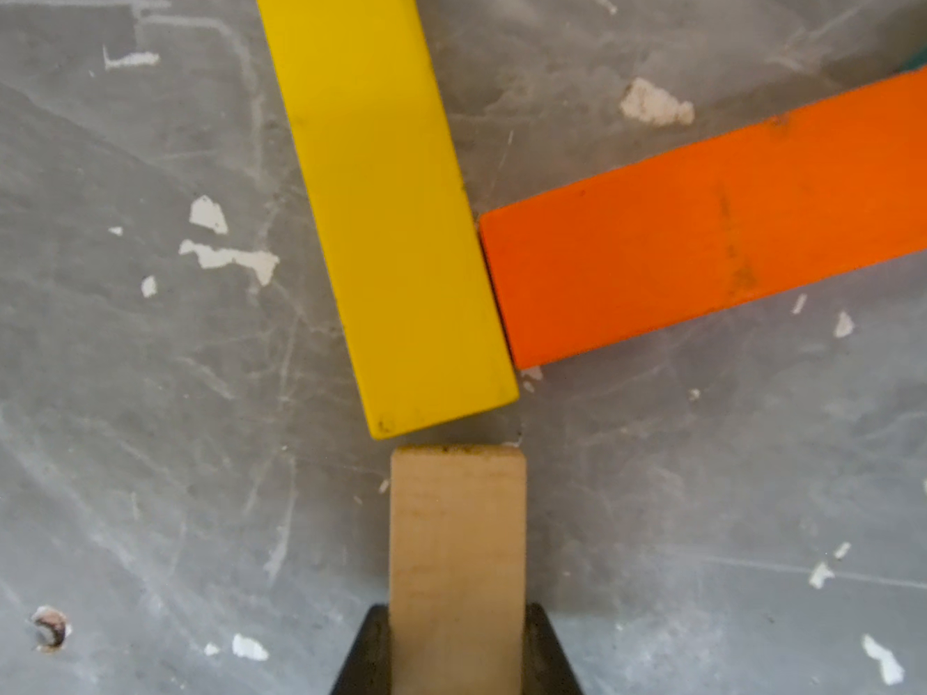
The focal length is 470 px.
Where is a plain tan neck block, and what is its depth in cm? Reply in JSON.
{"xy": [457, 487], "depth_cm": 8.3}
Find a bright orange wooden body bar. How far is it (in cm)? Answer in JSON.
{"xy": [866, 177], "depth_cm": 8.2}
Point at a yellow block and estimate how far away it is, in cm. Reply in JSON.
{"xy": [424, 333], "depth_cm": 8.9}
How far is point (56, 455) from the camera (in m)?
0.113
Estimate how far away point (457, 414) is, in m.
0.089
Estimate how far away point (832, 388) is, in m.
0.097
